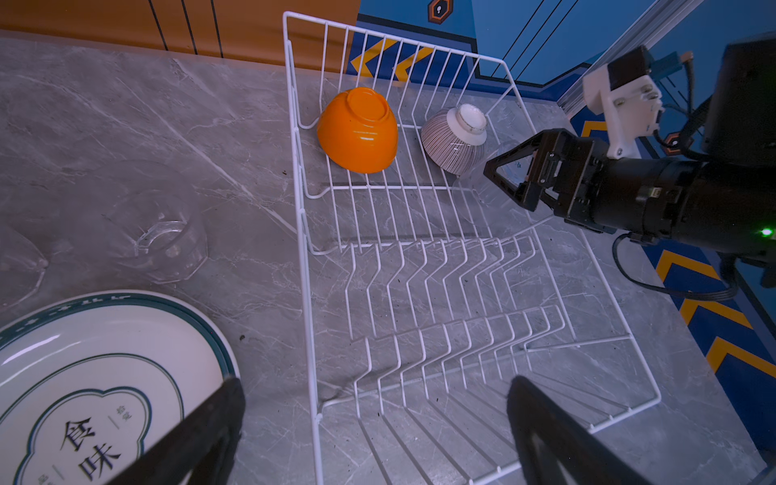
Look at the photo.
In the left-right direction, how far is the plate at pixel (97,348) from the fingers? left by 22.4 cm
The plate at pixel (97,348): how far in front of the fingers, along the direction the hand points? approximately 9.9 cm
